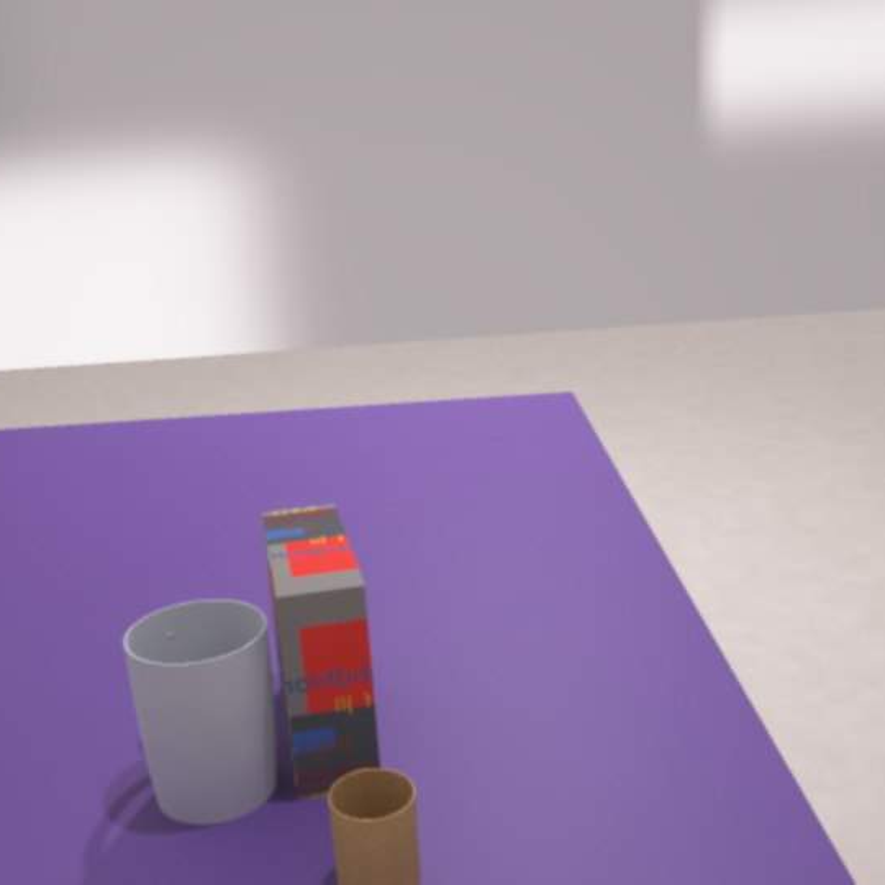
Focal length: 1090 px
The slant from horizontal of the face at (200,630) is 89 degrees.
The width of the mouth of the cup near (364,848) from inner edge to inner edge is 4.8 centimetres.
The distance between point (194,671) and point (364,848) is 14.9 centimetres.
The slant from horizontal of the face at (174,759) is 87 degrees.
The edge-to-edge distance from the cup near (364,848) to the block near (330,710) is 6.6 centimetres.
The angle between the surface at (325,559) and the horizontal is 0 degrees.
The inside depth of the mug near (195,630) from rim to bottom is 11.6 centimetres.
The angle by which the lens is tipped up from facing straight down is 73 degrees.
